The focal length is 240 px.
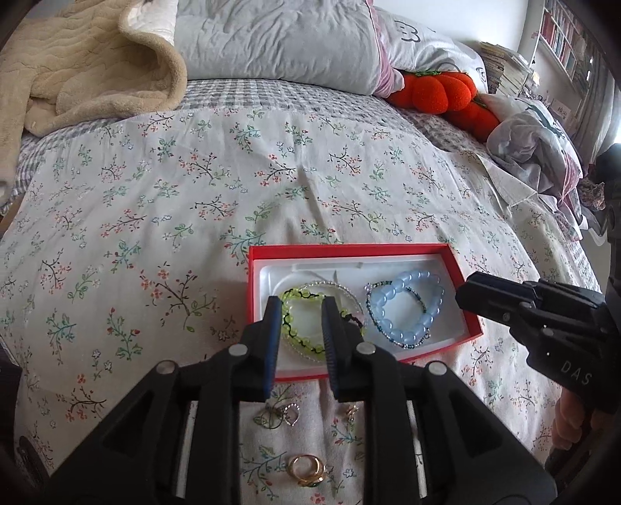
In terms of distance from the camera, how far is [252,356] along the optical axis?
0.07 meters

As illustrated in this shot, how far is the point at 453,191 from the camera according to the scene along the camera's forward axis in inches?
14.99

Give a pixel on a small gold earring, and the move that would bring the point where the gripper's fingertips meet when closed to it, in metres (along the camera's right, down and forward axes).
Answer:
[351, 411], offset (0.040, 0.096, 0.020)

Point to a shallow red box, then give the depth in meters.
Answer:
(451, 273), 0.183 meters

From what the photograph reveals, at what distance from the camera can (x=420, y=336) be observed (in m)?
0.15

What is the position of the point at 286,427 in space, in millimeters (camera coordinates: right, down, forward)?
(-10, 135, 139)

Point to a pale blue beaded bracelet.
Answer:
(407, 307)

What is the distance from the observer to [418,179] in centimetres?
37.4

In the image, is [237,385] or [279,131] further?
[279,131]

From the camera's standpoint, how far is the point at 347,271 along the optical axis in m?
0.19

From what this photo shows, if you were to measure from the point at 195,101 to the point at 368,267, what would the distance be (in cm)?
40.5

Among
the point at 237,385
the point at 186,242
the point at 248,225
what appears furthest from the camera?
the point at 248,225

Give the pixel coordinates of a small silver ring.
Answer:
[291,413]

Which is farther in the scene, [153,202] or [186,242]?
[153,202]

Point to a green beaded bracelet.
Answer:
(299,310)

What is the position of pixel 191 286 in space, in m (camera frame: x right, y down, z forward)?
(-0.095, 0.037, 0.192)

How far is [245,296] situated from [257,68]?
22.21 inches

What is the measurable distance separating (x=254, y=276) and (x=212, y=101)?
357 millimetres

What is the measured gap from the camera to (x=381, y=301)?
0.543ft

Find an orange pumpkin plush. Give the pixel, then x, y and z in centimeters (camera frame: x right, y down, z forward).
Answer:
(442,91), at (44.2, -47.5, 52.8)

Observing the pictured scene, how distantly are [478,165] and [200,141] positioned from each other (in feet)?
1.89

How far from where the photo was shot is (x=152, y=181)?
282mm

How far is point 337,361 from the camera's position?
7.1 centimetres
